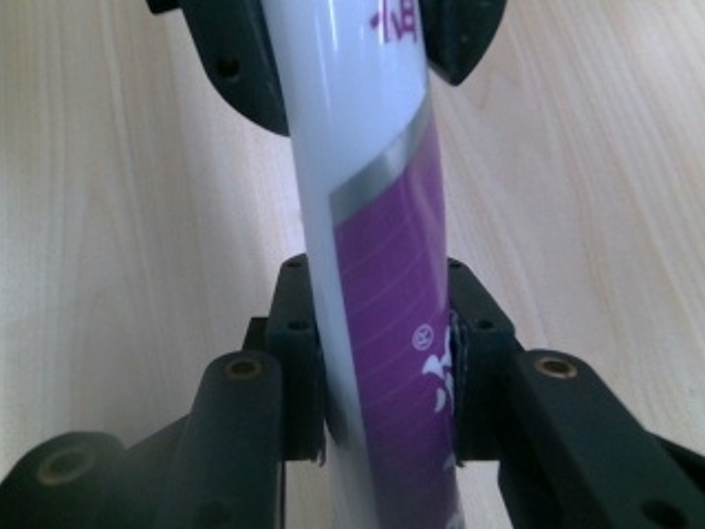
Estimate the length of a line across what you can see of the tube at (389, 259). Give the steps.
Physical span ≈ 1.9 cm
Endpoints: (311, 271), (444, 252)
Span in pixels = √((444 − 311)² + (271 − 252)²) = 134 px
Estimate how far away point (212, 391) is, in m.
0.067
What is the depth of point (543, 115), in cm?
21.5
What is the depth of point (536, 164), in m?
0.207
